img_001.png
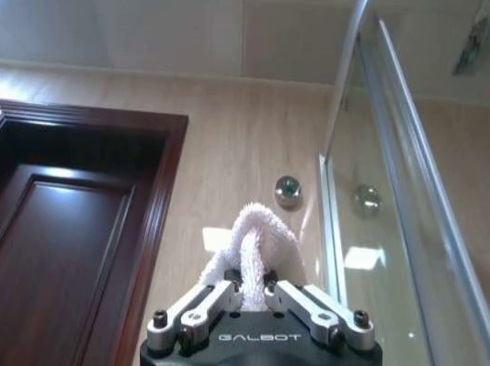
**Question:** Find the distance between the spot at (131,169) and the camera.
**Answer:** about 122.0 centimetres

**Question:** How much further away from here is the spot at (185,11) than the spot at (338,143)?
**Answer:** about 18.1 centimetres

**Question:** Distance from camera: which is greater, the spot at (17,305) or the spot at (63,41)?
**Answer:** the spot at (63,41)

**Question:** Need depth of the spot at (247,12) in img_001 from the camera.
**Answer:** about 117.1 centimetres

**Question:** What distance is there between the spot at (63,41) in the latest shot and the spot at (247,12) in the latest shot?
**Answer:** about 84.1 centimetres

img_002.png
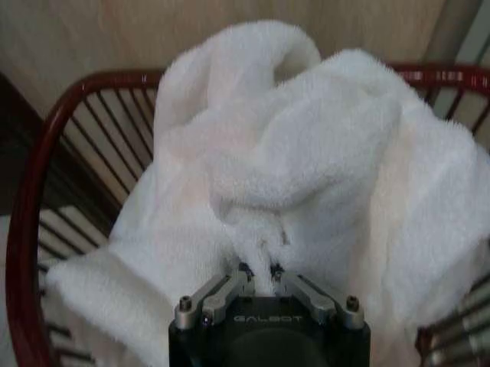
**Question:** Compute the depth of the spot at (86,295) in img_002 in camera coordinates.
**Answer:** about 18.6 centimetres

